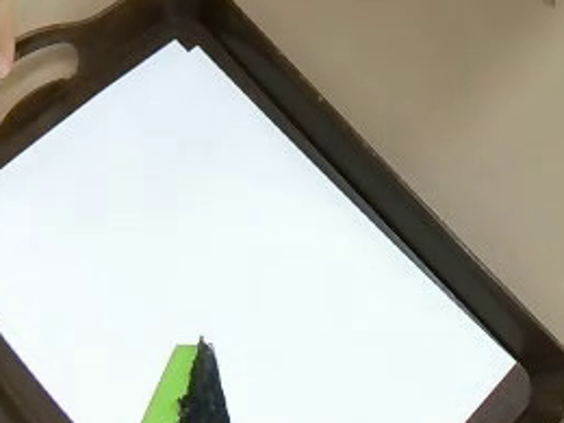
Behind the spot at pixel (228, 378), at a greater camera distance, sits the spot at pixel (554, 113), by 0.078 m.
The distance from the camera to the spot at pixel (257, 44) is 0.511 m.
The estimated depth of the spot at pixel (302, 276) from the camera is 0.487 m.
